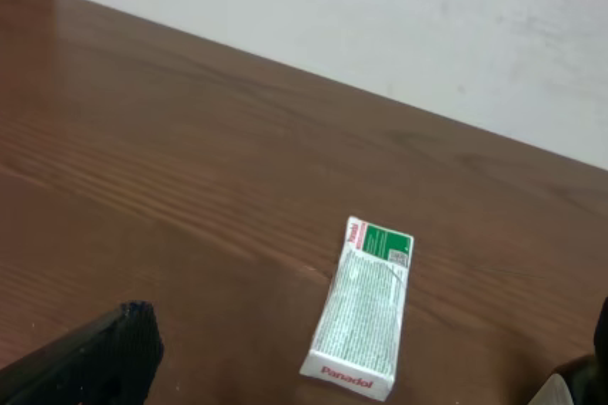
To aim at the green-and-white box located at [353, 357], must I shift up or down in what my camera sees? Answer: down
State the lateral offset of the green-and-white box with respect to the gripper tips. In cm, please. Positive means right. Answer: -0.8
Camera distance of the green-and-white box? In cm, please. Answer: 25.0
